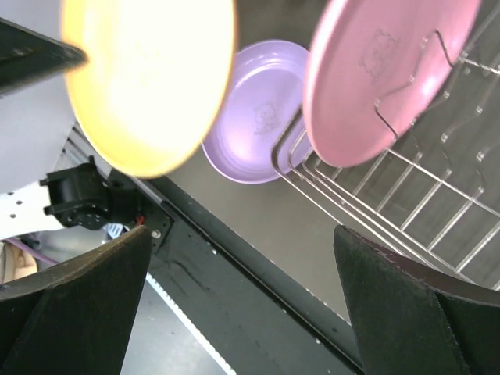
If the robot kept only the left half of the image, would the part of the dish rack located at column 424, row 198 still be visible? Answer: No.
When the pink plate located at column 369, row 42 is dragged toward the photo's centre, which side of it leads, left or right? Answer: Left.
Sliding the camera sideways to get the pink plate located at column 369, row 42 out of the shot quickest, which way should it move, right or left? Answer: Left.
